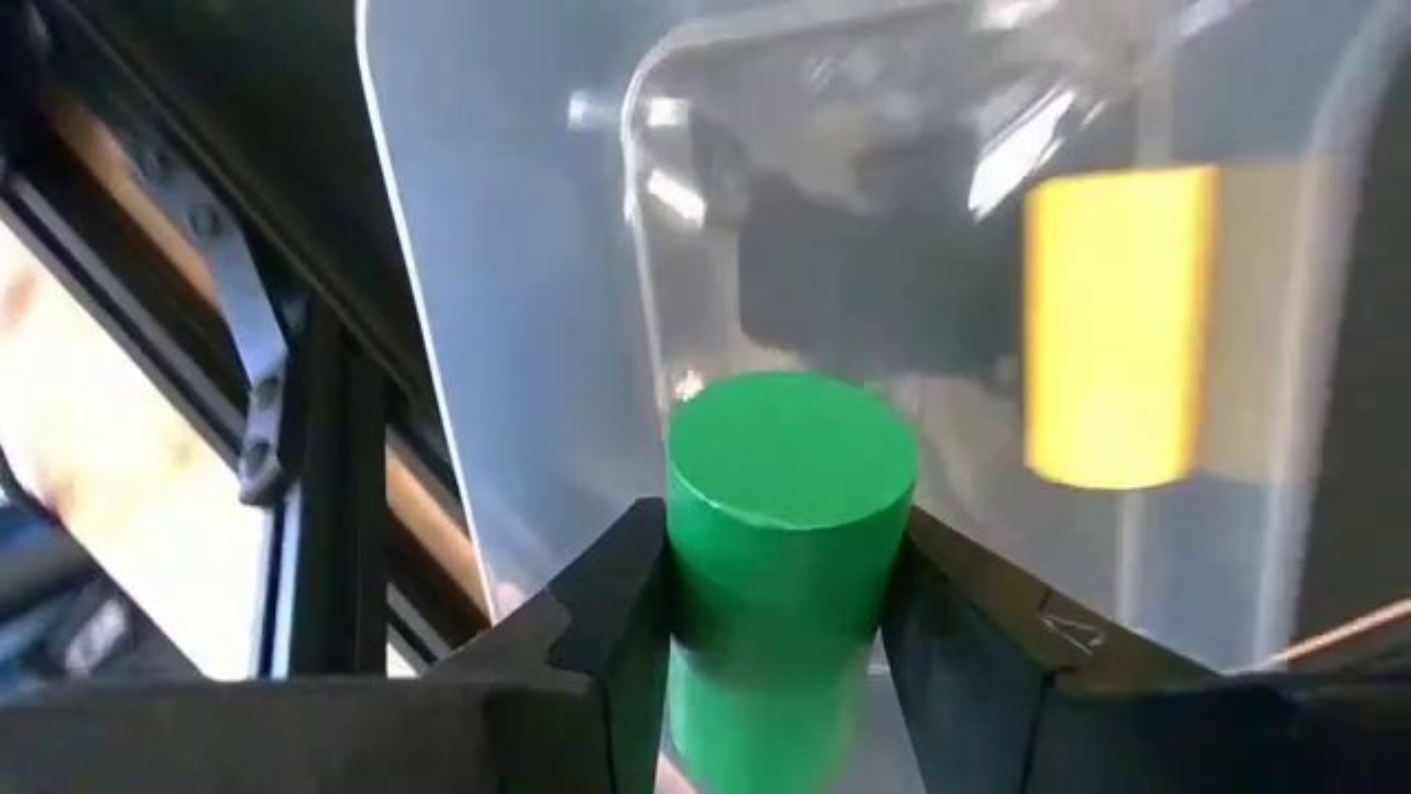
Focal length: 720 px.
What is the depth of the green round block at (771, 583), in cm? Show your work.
Actual span ≈ 2.4 cm
Opposite edges: (677, 583), (885, 583)
Span in pixels = 885 − 677 = 208 px
Distance from the camera = focal length × actual span / span in pixels = 720 × 2.4 / 208 = 8.3 cm
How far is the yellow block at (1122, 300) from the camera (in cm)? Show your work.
Actual span ≈ 6.1 cm
Opposite edges: (1122, 173), (1122, 490)
Span in pixels = 490 − 173 = 317 px
Distance from the camera = focal length × actual span / span in pixels = 720 × 6.1 / 317 = 13.9 cm
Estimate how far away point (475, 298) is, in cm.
20.3
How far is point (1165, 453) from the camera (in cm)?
14.0
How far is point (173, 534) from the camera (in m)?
0.268
